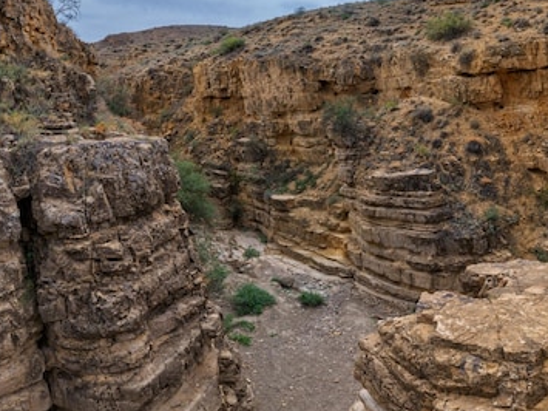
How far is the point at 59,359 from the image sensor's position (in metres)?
8.74

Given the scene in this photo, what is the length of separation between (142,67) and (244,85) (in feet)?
29.6

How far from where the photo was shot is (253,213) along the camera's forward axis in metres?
22.1

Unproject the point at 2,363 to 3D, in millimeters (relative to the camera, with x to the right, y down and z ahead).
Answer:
(-3438, 2008, 8436)

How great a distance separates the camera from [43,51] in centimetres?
1206

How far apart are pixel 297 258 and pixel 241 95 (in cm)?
781

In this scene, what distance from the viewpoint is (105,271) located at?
8734mm

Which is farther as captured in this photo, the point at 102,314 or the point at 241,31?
the point at 241,31

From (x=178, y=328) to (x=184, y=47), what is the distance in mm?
25828

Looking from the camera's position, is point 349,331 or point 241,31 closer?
point 349,331

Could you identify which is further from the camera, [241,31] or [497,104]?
[241,31]

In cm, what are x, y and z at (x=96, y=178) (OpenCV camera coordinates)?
(-240, -36, 899)

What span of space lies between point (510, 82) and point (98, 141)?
39.0 ft

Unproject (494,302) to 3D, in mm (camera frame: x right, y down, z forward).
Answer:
(2139, 935, 6220)

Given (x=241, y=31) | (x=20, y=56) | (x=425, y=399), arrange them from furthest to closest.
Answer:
(x=241, y=31) → (x=20, y=56) → (x=425, y=399)

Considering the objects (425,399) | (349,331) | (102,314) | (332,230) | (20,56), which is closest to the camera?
(425,399)

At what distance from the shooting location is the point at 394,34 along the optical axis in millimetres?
22240

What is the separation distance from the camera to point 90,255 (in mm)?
8723

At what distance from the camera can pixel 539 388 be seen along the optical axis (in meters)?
5.05

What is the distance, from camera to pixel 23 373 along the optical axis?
28.1 feet

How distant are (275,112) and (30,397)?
14951mm

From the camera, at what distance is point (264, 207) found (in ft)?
70.1

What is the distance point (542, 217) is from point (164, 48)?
24593mm
